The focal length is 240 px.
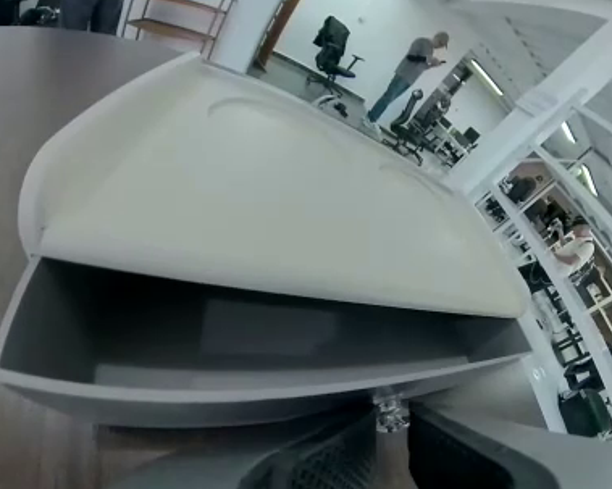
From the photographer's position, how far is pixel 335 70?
3.752m

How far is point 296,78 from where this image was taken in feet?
12.601

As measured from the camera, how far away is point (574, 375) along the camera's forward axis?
1.344 m

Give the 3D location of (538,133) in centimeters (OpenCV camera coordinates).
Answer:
(155.7, -91.2, 118.4)

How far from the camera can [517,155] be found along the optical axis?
4.405 feet

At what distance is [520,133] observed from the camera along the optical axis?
125.2 cm

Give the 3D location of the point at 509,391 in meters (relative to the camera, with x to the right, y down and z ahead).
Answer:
(0.206, 0.153, 0.163)

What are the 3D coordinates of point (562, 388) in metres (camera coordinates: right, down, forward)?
(1.511, 0.852, 0.756)

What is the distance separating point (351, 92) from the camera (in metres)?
4.780

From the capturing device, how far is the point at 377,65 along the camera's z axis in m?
4.326

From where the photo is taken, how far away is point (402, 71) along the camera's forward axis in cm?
310.0

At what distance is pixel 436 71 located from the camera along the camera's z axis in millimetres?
4197
